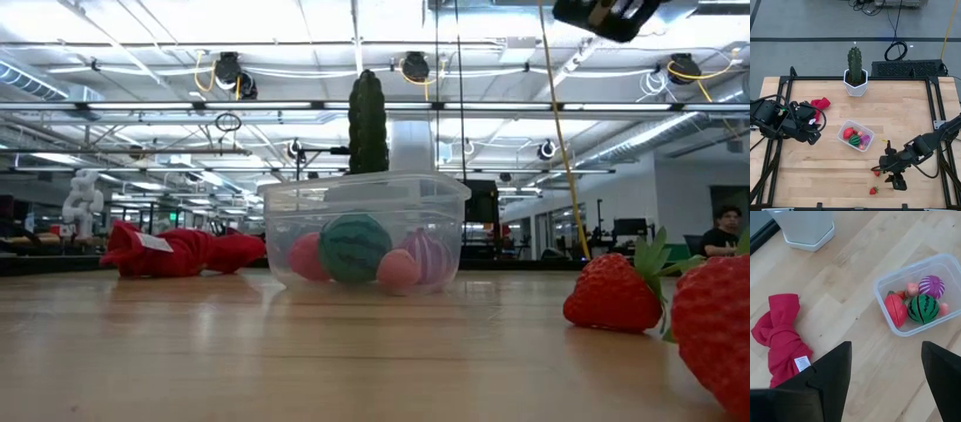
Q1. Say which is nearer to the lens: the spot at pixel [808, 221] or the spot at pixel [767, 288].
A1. The spot at pixel [808, 221]

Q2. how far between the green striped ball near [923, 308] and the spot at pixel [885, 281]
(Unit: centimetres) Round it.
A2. 9 cm

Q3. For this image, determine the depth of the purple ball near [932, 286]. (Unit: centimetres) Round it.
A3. 38 cm

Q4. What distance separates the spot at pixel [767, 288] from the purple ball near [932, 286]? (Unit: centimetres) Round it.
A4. 37 cm

